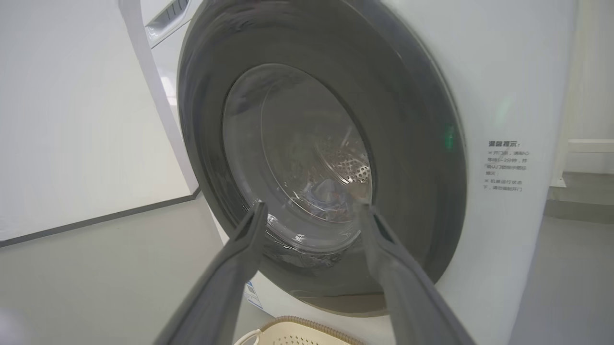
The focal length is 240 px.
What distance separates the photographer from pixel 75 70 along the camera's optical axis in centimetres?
152.1

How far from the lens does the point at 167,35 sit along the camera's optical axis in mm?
448

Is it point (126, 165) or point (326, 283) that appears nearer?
point (326, 283)

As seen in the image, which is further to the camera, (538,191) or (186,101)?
(186,101)

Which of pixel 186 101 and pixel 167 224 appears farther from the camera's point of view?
pixel 167 224

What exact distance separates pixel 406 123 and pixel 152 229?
1690 mm

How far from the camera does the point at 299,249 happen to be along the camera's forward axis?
441mm

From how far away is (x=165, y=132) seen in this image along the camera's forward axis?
1804 mm

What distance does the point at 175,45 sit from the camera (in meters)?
0.432

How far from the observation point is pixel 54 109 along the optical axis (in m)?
1.543

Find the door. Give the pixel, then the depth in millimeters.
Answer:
[407,143], 223 millimeters

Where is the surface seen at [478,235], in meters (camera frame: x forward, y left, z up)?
(0.243, -0.181, -0.046)

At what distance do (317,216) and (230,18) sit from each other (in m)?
0.315

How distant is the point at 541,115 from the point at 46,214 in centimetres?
263.5

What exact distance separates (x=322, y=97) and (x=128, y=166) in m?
2.038

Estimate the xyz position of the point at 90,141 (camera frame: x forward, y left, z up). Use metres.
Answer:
(1.671, 1.558, 0.370)

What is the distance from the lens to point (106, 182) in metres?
1.786

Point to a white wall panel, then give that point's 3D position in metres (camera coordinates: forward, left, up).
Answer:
(71, 119), at (1.596, 1.636, 0.508)

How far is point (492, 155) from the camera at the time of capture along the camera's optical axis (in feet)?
0.681
